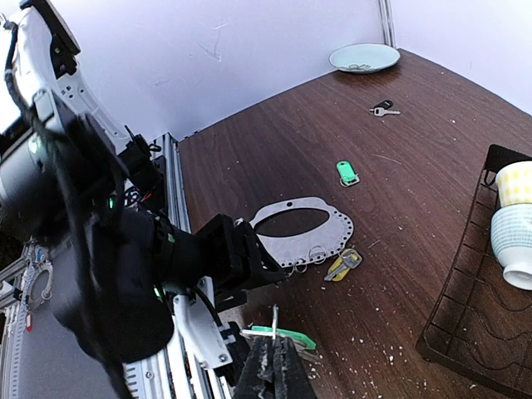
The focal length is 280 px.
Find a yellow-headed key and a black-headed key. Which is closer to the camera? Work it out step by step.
Yellow-headed key: pixel (342, 263), depth: about 34.2 cm
Black-headed key: pixel (386, 105), depth: about 53.1 cm
Depths: 34.2 < 53.1
Closer to the camera: yellow-headed key
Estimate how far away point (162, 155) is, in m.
0.64
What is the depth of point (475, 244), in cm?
29.5
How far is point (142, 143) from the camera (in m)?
0.51
